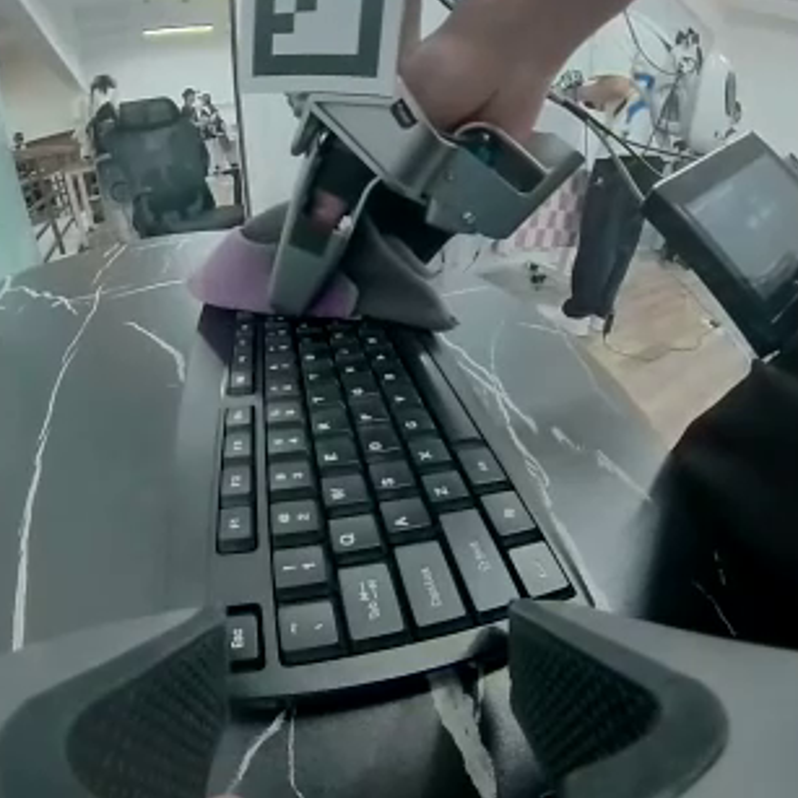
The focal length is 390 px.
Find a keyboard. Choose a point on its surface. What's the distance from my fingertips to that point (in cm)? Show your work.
Where the fingertips would meet: at (403, 604), depth ≈ 11.0 cm
Keyboard: at (375, 534), depth ≈ 12.9 cm
Ahead = object depth − fingertip depth = 12.9 − 11.0 = 1.9 cm
Right of the fingertips ≈ -0.8 cm
Down from the fingertips ≈ -1.6 cm
Distance = √(ahead² + right² + down²) = √(1.9² + (-0.8)² + (-1.6)²) = 2.6 cm
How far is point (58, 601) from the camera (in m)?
0.119
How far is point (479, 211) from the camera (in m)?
0.169
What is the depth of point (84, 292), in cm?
34.7
